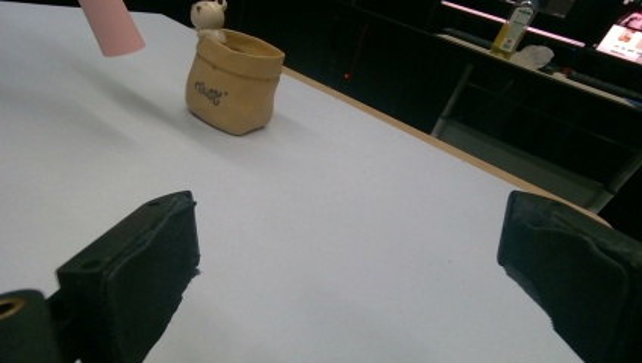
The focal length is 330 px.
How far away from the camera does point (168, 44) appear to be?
0.49 metres

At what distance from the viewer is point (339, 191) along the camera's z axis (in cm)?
28.2

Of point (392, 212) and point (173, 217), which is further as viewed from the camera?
point (392, 212)

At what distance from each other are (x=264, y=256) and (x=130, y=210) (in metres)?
0.09

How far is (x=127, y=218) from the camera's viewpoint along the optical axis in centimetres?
7.3

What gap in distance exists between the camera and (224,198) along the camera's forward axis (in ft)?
0.76

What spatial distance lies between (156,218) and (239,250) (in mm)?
130

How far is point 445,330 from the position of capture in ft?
0.62

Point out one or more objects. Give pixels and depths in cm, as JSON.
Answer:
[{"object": "bottle", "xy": [514, 26], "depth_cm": 109.2}, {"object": "pot", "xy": [230, 83], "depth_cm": 28.4}]

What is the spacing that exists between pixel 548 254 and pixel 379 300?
0.14 metres

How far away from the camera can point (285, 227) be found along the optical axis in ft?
0.74

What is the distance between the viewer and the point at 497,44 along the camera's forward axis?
1.15 meters

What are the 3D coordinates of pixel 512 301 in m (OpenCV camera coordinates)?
(0.132, 0.083, 0.224)

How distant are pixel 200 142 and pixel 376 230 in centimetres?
16.6

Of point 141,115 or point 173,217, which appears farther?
point 141,115

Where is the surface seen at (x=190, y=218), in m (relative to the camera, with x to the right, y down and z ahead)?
(-0.032, 0.009, 0.082)

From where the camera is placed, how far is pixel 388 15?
59.67 inches

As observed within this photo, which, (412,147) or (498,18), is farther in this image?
(498,18)
